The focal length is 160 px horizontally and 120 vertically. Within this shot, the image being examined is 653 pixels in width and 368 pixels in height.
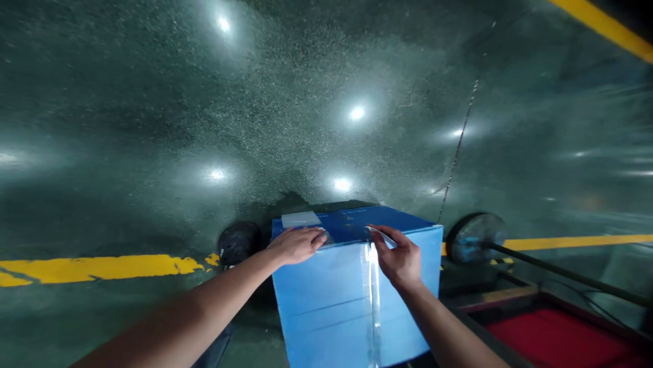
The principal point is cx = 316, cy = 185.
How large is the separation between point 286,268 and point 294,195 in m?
0.313

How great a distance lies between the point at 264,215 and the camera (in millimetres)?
586

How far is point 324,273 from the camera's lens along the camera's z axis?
1.232 feet

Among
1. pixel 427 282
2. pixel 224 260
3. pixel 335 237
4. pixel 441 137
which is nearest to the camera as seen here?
pixel 335 237

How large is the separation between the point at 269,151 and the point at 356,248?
0.460 m

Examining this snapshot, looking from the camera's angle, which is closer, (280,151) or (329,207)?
(280,151)

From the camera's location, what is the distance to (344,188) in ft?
2.102

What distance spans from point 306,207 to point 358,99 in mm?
561

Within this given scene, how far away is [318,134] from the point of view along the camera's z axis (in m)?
0.574

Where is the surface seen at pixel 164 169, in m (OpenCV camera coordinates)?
(-0.455, -0.062, 0.486)

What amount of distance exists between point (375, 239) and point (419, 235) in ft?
0.587

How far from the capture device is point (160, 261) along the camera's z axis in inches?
21.17

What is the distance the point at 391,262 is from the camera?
28.8 centimetres

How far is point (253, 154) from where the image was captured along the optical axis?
1.753 feet

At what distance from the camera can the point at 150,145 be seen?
465 millimetres

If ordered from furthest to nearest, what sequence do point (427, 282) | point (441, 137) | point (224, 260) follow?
point (441, 137) > point (224, 260) > point (427, 282)

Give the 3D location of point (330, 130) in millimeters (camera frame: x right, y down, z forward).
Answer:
(51, -263, 586)

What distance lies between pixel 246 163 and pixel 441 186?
0.880 metres

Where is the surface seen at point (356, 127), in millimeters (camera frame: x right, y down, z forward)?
(147, -287, 606)

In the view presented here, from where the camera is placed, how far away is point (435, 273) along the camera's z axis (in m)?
0.477

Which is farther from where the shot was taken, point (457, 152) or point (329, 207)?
point (457, 152)

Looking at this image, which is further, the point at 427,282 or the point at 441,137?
the point at 441,137

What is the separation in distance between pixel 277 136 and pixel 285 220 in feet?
1.213
